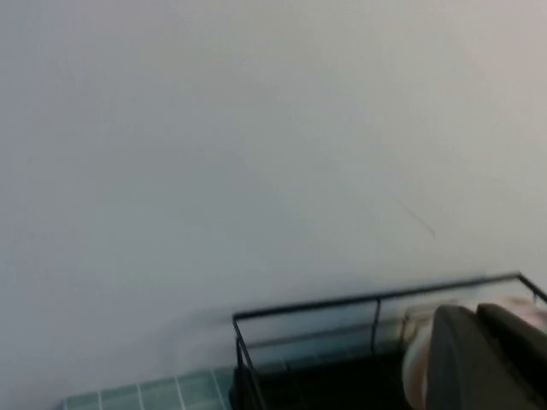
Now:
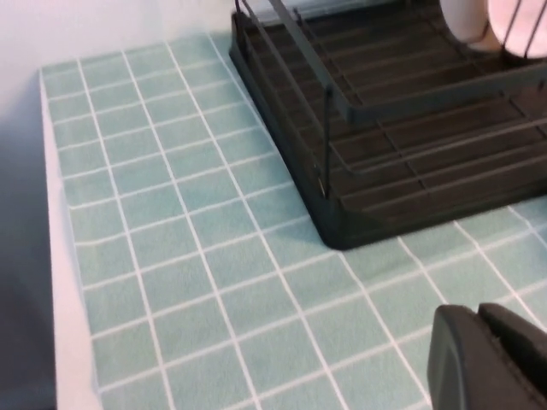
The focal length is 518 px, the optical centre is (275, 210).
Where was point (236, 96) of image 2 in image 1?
out of view
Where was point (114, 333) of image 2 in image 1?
out of view
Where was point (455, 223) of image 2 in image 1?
out of view
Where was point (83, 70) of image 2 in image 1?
[102, 404]
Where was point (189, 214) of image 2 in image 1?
out of view
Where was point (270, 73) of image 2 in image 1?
out of view
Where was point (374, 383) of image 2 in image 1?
out of view
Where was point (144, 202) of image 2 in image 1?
out of view
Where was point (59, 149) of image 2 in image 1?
out of view
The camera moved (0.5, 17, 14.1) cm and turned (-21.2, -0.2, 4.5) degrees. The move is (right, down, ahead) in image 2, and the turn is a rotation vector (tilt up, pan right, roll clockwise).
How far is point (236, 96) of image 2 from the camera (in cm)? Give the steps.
Same point in image 1: out of view, so can't triangulate
Estimated depth ≈ 56.6 cm
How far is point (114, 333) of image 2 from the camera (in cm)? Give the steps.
Same point in image 1: out of view, so can't triangulate
Estimated depth ≈ 37.5 cm
